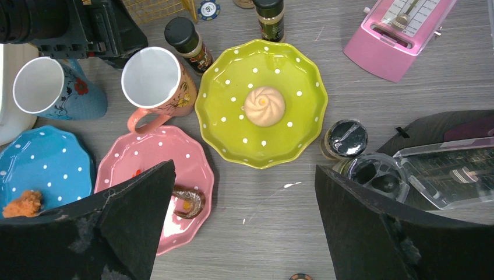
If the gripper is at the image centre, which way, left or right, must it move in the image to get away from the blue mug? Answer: right
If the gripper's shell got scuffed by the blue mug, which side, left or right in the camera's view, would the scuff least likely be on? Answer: right
